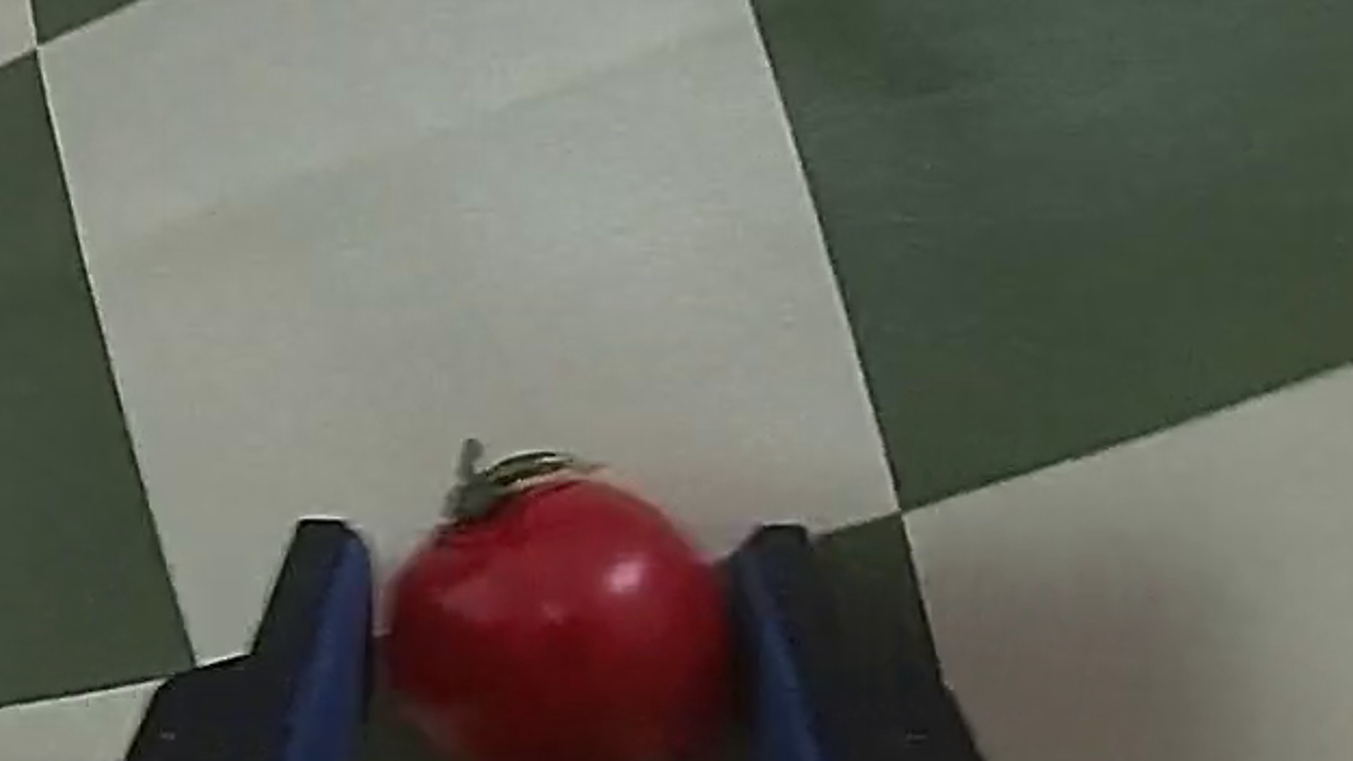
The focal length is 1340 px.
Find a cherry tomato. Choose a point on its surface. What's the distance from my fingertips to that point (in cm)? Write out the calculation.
Where the fingertips would meet: at (555, 588), depth ~ 12.9 cm
Cherry tomato: at (550, 630), depth ~ 11.0 cm
Forward = object depth - fingertip depth = 11.0 - 12.9 = -1.9 cm
Right of the fingertips ~ -0.1 cm
Down from the fingertips ~ -0.2 cm
Total distance = sqrt(forward**2 + right**2 + down**2) = sqrt((-1.9)**2 + (-0.1)**2 + (-0.2)**2) = 1.9 cm
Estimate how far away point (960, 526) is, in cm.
12.3
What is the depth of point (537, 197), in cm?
13.5
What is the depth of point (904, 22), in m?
0.126
